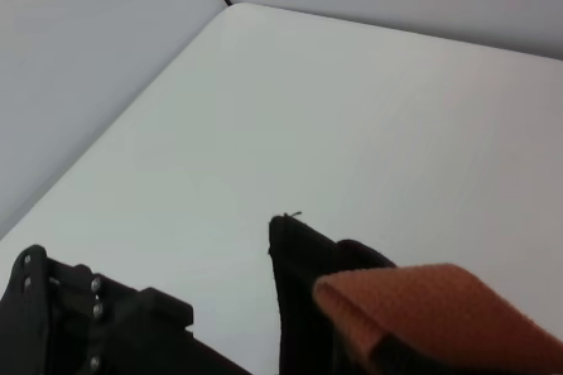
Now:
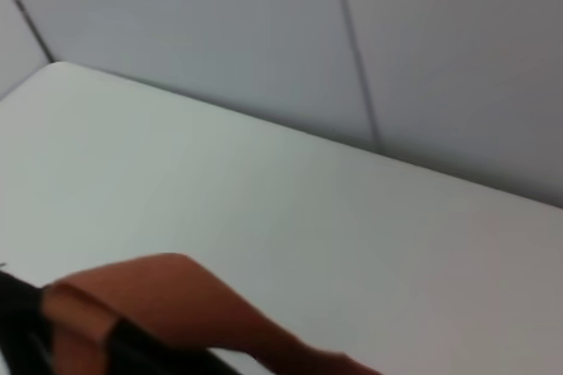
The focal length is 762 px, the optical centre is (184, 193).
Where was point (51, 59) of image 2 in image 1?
[228, 2]
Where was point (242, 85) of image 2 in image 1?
[435, 6]
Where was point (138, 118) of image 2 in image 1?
[321, 53]
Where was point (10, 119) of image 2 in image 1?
[192, 67]
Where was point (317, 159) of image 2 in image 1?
[527, 79]
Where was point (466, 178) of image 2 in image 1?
out of view
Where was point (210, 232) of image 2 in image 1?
[407, 167]
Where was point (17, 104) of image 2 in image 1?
[197, 51]
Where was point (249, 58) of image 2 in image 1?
out of view
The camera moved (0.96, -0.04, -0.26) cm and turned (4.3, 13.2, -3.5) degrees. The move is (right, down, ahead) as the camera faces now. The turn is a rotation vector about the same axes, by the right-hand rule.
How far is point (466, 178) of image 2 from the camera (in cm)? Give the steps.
Same point in image 1: out of view, so can't triangulate
Depth by eye ≈ 51.1 cm
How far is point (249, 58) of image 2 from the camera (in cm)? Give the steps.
Same point in image 1: out of view, so can't triangulate
Depth by eye ≈ 57.9 cm
